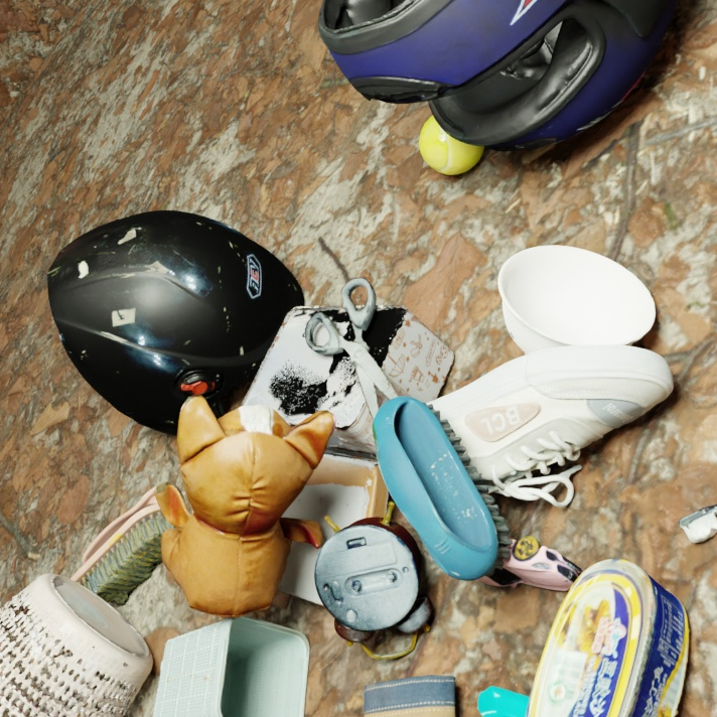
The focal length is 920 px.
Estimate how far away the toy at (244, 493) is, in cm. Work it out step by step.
Opposite edges: (244, 406), (244, 615)
Physical span across the view ≈ 17.1 cm
Span in pixels = 615 − 406 = 209 px
Distance from the camera = focal length × physical span / span in pixels = 920 × 17.1 / 209 = 75.3 cm
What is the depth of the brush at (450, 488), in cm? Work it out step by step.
Opposite edges: (384, 403), (490, 575)
Physical span across the view ≈ 14.1 cm
Span in pixels = √((490 − 384)² + (575 − 403)²) = 202 px
Distance from the camera = focal length × physical span / span in pixels = 920 × 14.1 / 202 = 64.2 cm
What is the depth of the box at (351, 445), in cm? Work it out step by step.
Opposite edges: (423, 326), (281, 591)
Physical span across the view ≈ 27.6 cm
Span in pixels = √((423 − 281)² + (591 − 326)²) = 301 px
Distance from the camera = focal length × physical span / span in pixels = 920 × 27.6 / 301 = 84.4 cm
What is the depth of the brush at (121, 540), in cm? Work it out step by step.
Opposite edges: (155, 490), (71, 579)
Physical span across the view ≈ 13.7 cm
Span in pixels = √((155 − 71)² + (579 − 490)²) = 122 px
Distance from the camera = focal length × physical span / span in pixels = 920 × 13.7 / 122 = 103.3 cm
